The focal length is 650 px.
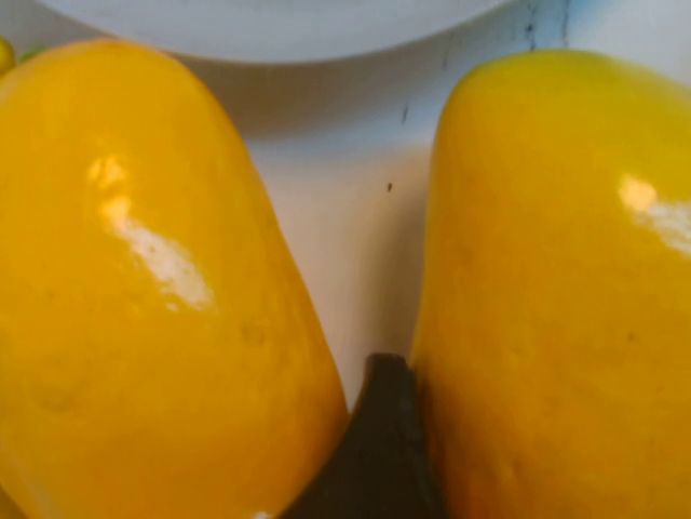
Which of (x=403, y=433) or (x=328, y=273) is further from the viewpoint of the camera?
(x=328, y=273)

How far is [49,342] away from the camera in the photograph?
0.304 ft

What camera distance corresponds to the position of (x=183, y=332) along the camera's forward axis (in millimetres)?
96

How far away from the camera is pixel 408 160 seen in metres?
0.149

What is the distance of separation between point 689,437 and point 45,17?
15.2 cm

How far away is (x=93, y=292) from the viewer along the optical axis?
0.308 ft

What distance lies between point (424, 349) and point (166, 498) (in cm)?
4.6

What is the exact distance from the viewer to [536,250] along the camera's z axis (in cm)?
8.8

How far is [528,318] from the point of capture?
0.088 m

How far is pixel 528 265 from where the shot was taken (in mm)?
88

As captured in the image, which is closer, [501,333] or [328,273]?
[501,333]

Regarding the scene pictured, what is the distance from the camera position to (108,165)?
0.099m

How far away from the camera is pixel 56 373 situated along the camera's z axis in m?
0.093

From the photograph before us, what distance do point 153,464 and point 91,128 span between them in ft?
0.169

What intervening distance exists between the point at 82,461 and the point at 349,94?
0.092 metres

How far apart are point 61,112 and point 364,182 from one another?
2.75 inches

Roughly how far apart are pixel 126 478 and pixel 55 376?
0.060 ft

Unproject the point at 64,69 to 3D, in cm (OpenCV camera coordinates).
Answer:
(-4.4, -3.2, 10.5)

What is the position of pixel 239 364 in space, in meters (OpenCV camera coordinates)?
(-0.015, 0.015, 0.099)

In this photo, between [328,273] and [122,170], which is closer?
[122,170]

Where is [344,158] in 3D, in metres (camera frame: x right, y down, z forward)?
(0.001, -0.025, 0.151)
